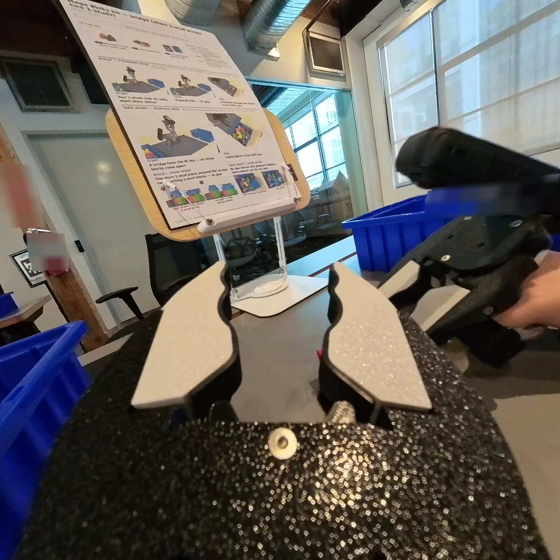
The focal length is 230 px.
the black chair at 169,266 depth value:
158.9 cm
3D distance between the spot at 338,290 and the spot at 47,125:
409.0 cm
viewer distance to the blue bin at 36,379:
13.7 cm
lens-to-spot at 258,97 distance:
423.8 cm
